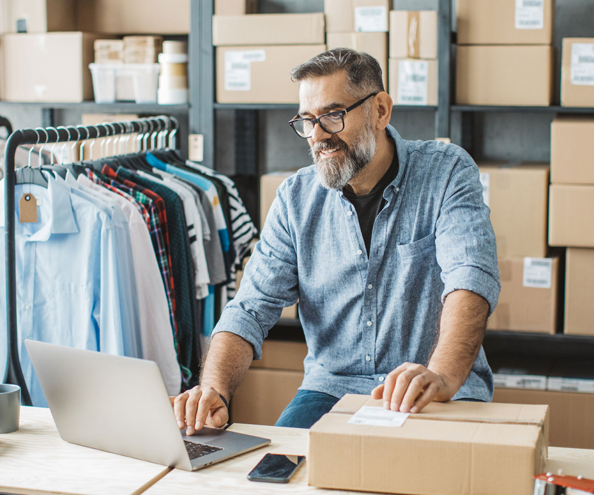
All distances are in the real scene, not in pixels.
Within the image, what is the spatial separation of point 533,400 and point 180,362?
4.22 ft

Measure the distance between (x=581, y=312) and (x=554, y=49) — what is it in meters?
0.93

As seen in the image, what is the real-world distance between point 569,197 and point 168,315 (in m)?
1.40

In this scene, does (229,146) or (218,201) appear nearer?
(218,201)

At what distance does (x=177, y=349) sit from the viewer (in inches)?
92.4

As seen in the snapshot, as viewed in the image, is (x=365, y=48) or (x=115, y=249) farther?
(x=365, y=48)

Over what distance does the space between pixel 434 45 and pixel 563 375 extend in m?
1.29

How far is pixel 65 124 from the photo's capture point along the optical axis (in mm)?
3545

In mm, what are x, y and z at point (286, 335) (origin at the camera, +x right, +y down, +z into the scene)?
(-42, 364, 2980)

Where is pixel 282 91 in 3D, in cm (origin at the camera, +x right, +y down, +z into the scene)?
(-6, -60, 273)

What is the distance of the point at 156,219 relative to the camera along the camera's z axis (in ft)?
7.34

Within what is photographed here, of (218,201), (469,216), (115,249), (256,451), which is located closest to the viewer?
(256,451)

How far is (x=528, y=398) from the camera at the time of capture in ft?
8.59

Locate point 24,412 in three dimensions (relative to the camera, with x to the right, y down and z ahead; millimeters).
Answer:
(-531, 321, 1396)

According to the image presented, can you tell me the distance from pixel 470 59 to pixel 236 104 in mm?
901

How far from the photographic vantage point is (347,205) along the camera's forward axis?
1.72 meters

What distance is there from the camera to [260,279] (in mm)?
1749

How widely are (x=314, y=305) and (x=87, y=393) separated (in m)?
0.73

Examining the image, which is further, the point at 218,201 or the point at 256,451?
the point at 218,201

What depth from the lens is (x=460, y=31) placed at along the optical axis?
99.4 inches

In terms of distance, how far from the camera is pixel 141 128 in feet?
8.55

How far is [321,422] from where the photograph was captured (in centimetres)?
107

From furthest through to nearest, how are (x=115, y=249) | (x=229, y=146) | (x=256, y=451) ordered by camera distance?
(x=229, y=146), (x=115, y=249), (x=256, y=451)
